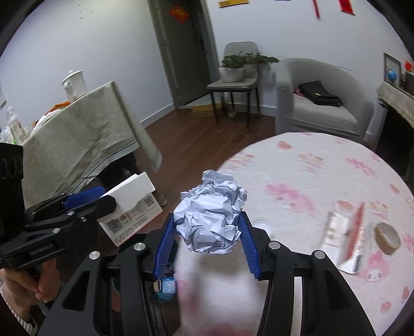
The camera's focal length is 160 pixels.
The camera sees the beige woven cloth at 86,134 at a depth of 0.417 m.
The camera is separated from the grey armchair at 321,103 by 0.794 m.
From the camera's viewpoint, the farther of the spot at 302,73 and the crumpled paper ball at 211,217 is the spot at 302,73.
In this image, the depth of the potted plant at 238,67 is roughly 1.059 m.
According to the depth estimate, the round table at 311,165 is 0.236 m from the camera.
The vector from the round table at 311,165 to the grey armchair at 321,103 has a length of 0.941 m.
